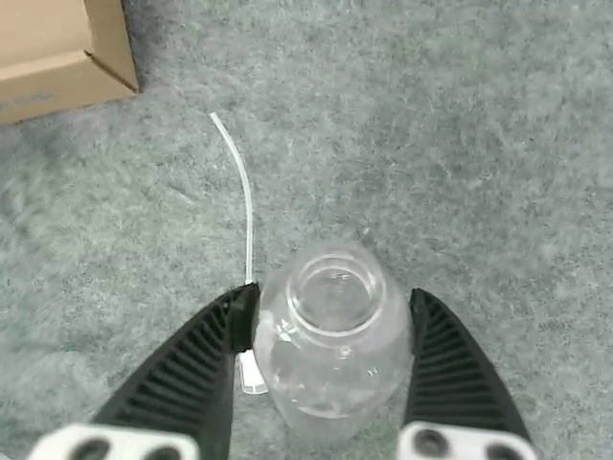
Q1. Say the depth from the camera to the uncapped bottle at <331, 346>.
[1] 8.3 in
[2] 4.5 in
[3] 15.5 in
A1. 2

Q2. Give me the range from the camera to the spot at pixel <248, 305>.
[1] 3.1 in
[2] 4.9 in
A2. 2

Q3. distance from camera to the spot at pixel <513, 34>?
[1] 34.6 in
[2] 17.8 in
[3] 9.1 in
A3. 3

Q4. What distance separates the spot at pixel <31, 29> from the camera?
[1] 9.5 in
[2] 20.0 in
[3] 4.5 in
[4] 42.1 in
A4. 1

